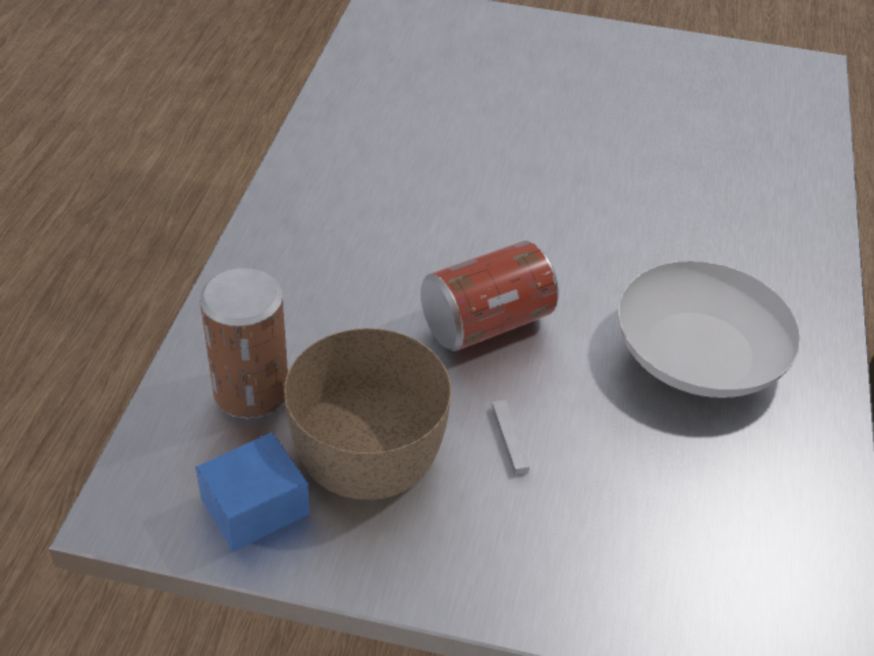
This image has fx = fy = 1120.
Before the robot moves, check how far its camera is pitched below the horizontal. Approx. 46°
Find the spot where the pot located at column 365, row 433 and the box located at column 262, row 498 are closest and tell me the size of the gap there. Approx. 11 millimeters
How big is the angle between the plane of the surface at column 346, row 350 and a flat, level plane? Approx. 86°
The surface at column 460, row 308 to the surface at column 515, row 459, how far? Approx. 143 millimeters
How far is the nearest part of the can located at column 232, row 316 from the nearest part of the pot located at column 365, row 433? Approx. 17 millimeters
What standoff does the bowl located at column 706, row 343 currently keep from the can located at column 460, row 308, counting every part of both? Approx. 55 millimeters
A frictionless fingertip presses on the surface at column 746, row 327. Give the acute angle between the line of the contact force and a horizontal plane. Approx. 61°
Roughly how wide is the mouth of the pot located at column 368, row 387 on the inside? Approx. 132 millimeters
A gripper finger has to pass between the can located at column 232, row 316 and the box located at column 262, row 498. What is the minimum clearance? Approx. 51 millimeters
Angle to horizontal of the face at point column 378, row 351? Approx. 85°
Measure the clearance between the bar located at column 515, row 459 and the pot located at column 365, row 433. Approx. 53 millimeters
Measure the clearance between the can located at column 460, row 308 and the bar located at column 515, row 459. Approx. 59 millimeters
